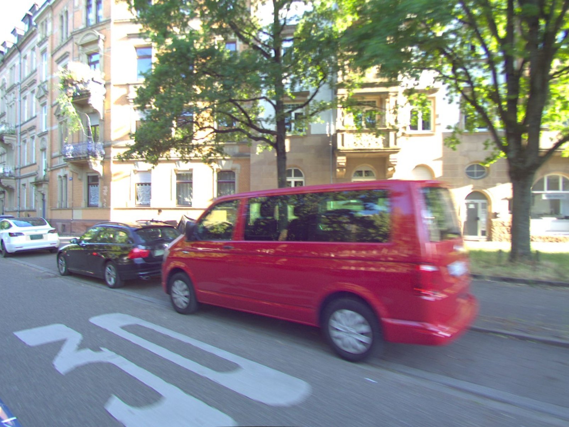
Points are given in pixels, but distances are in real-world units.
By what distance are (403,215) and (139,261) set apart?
5663 millimetres

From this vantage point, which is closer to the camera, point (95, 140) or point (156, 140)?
point (156, 140)

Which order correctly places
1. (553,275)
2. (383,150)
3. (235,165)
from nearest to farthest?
(553,275) < (383,150) < (235,165)

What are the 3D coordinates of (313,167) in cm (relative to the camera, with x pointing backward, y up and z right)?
(-1958, 244, 158)

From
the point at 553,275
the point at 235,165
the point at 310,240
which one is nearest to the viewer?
the point at 310,240

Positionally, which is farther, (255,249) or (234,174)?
(234,174)

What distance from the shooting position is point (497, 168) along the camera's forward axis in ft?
63.1

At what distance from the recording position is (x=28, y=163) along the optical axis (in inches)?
1102

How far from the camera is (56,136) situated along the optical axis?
24183 millimetres

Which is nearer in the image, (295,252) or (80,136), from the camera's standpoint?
(295,252)

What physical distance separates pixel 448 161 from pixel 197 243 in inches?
689

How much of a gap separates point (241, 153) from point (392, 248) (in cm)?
1733

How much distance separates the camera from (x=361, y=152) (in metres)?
18.4

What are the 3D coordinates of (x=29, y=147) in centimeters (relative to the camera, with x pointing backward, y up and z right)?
(-2784, 527, -2091)

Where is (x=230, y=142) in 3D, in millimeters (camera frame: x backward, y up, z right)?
(-16679, 3246, -2528)

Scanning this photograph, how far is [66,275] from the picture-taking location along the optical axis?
9.26 metres

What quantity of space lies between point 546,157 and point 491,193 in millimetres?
11377

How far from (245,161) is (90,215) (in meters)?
10.2

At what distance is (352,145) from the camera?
18563 mm

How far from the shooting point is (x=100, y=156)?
20527 millimetres

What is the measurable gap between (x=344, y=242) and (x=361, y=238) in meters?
0.19

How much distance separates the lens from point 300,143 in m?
19.6

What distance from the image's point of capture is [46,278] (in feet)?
29.6
